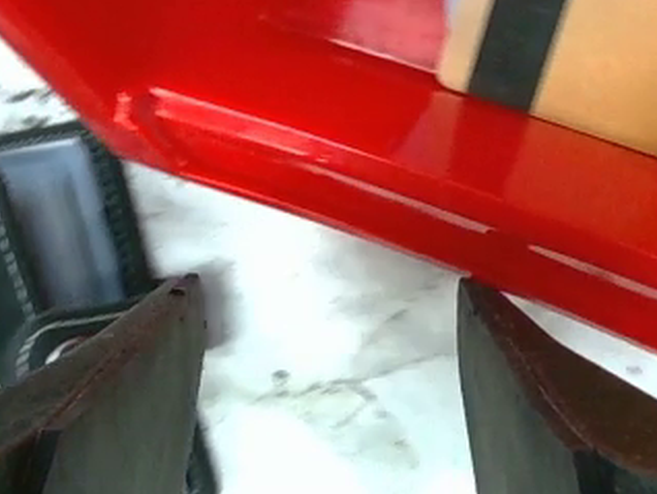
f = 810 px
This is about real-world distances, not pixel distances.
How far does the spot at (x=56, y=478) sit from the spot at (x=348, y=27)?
~103 millimeters
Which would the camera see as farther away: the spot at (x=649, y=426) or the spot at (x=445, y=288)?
Farther: the spot at (x=445, y=288)
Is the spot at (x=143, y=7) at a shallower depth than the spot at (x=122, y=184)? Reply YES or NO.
YES
